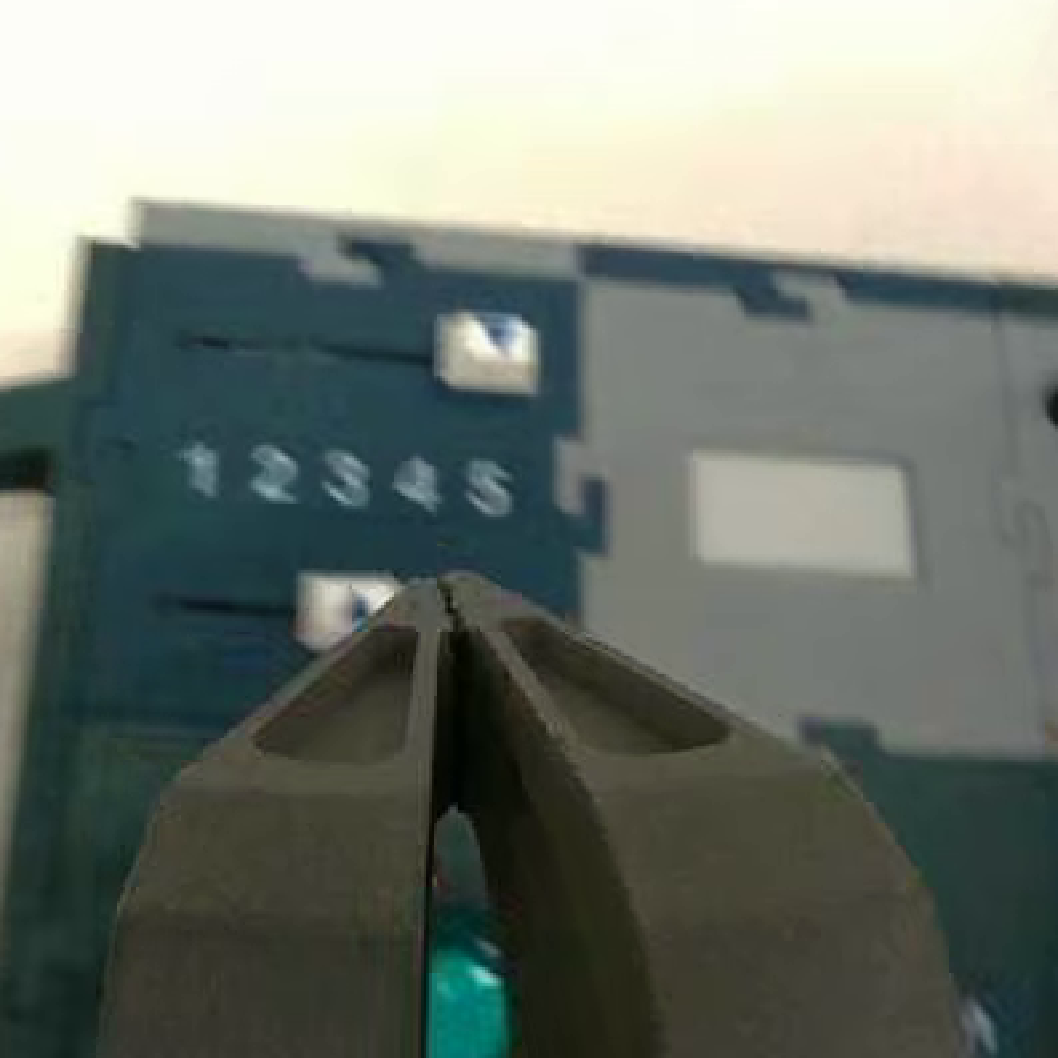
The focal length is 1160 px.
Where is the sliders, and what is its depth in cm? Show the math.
Pixel: (489, 345)
Opposite edges: (435, 354), (539, 354)
Size in pixels = 539 - 435 = 104 px
True size: about 2.1 cm
Depth = focal length * true size / size in pixels = 1160 * 2.1 / 104 = 23.4 cm
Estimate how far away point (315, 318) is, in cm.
24.9
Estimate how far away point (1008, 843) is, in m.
0.232
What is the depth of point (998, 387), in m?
0.261
